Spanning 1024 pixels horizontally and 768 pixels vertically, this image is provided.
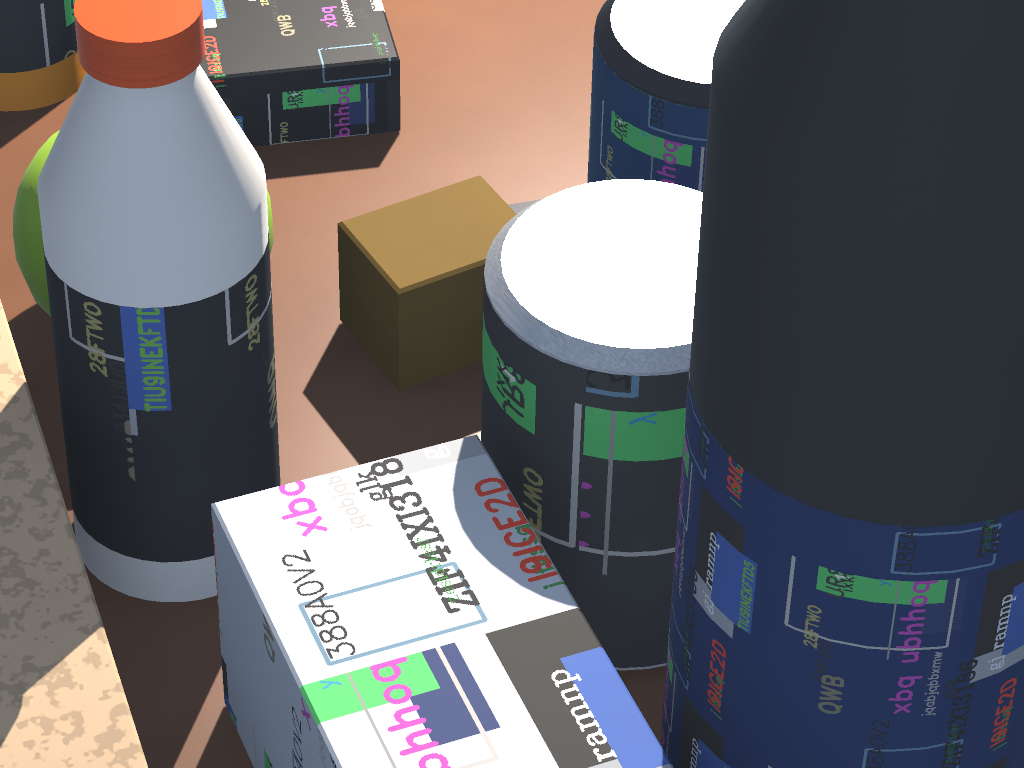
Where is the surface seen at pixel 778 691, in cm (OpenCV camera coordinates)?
(5.7, 6.6, 63.0)

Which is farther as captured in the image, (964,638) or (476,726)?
(476,726)

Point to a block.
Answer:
(420, 279)

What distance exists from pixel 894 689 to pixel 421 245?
10.45 inches

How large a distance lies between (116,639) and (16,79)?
240 millimetres

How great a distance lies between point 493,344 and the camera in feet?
2.368

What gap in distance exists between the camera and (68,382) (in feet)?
2.459

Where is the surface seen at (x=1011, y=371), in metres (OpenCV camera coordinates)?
(0.095, -0.002, 0.564)

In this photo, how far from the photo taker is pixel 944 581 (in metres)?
0.599

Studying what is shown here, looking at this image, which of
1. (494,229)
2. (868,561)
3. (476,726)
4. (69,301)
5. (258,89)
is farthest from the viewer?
(258,89)

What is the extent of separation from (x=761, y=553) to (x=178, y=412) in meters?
0.191

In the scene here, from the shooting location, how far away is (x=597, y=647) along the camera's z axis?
67.7 centimetres

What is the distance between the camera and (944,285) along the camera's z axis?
1.797ft

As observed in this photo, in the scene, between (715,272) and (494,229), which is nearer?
(715,272)

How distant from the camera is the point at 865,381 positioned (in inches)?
22.30

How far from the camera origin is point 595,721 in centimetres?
66.0

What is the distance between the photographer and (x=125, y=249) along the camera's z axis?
27.83 inches

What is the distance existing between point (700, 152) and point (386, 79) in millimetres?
188
